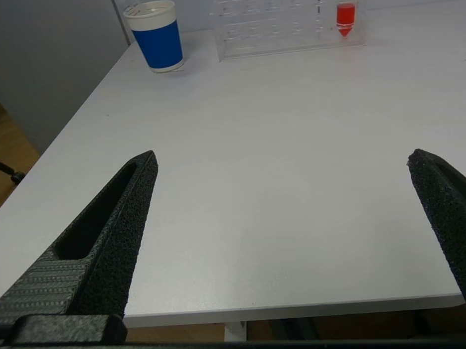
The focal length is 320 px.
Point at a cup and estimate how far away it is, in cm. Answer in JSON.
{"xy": [152, 20], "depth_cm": 47.6}
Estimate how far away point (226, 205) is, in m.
0.289
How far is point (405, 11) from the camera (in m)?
0.612
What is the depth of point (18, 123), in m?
0.942
